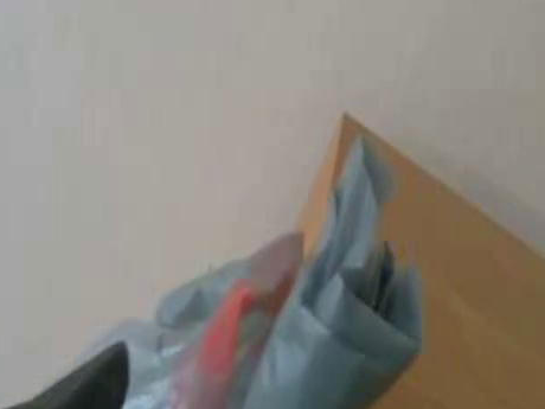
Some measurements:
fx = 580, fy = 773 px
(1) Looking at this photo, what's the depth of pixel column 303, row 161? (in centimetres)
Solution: approx. 47.8 cm
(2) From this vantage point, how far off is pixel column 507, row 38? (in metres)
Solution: approx. 0.433 m
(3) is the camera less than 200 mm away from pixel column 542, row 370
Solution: no
